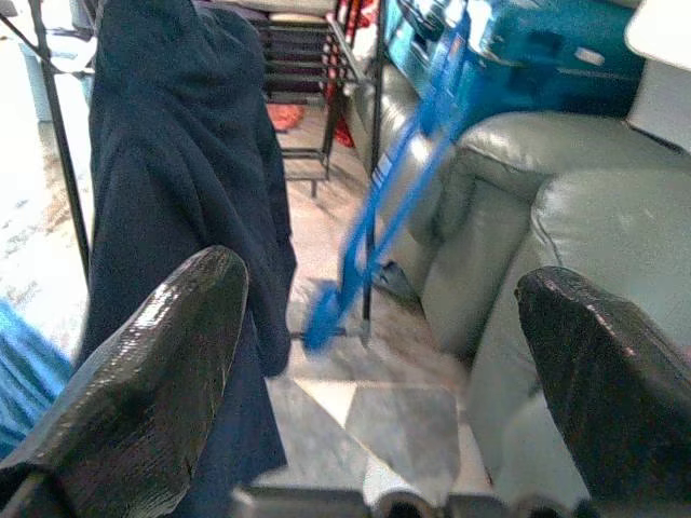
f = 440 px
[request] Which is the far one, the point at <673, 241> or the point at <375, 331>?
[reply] The point at <375, 331>
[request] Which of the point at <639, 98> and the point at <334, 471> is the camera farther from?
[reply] The point at <334, 471>
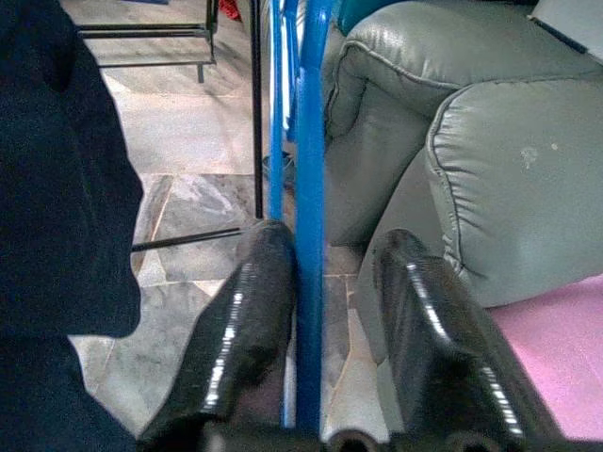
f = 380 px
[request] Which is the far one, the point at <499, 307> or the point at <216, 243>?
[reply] The point at <216, 243>
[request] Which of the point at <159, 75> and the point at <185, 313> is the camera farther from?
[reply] The point at <159, 75>
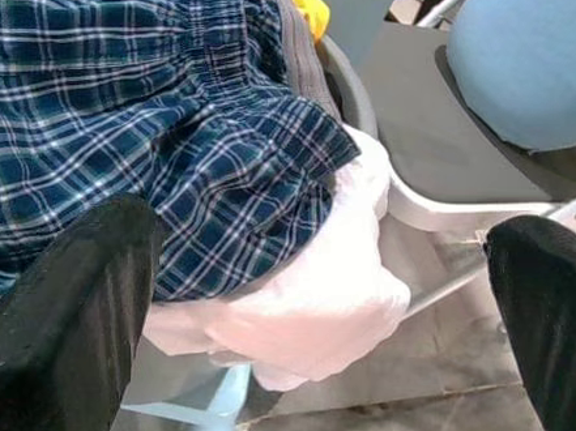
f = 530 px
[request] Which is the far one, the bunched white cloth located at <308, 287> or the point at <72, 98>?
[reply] The bunched white cloth located at <308, 287>
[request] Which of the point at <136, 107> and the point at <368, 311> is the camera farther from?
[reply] The point at <368, 311>
